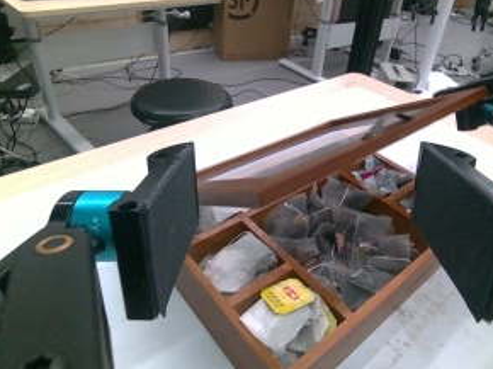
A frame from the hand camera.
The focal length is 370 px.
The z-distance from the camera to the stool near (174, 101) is 1109 millimeters.
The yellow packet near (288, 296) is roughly 31 millimeters across.
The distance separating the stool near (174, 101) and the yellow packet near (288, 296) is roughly 946 millimeters.
